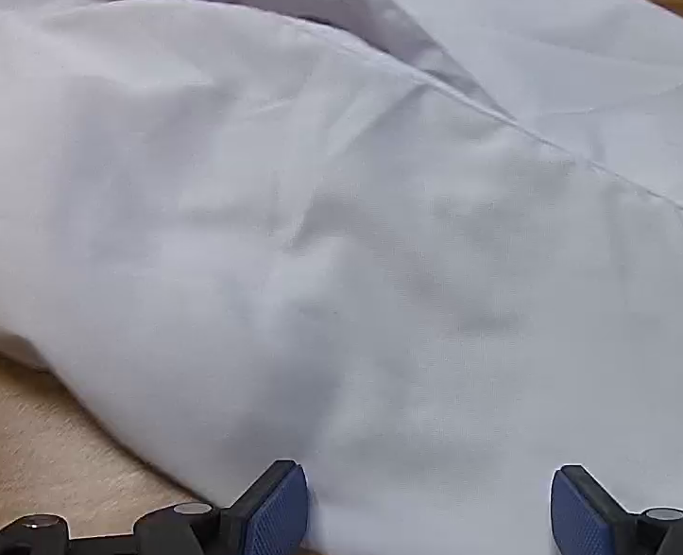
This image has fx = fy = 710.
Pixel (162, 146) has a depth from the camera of 19 centimeters.
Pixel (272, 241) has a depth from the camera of 18 centimeters.
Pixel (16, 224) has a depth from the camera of 17 centimeters.
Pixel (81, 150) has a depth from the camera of 18 centimeters.
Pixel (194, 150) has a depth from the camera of 19 centimeters.
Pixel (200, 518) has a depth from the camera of 10 centimeters.
